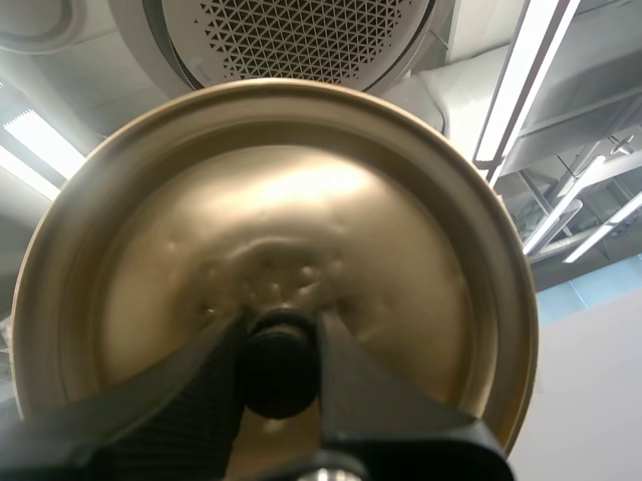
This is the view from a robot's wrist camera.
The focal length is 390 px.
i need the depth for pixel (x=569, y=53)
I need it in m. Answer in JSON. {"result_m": 2.02}
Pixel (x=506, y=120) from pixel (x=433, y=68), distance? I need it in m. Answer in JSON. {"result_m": 0.55}
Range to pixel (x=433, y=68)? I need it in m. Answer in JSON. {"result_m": 2.16}
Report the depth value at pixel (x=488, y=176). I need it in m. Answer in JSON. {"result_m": 2.36}
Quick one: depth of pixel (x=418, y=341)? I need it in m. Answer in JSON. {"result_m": 0.15}
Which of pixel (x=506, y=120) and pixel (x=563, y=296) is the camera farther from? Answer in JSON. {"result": "pixel (x=563, y=296)"}
